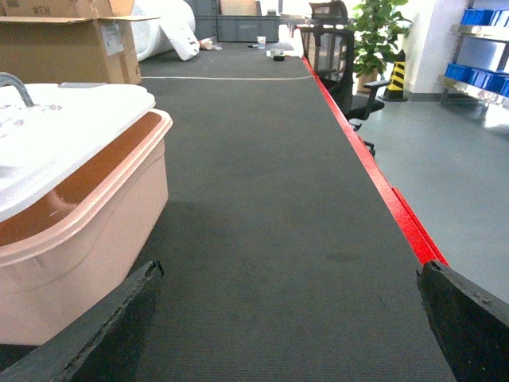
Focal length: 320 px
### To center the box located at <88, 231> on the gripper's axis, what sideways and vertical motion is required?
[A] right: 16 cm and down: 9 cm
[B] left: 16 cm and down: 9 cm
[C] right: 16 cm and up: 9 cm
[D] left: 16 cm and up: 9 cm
[B]

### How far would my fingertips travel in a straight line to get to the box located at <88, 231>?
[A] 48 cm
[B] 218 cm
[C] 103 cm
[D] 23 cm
[D]

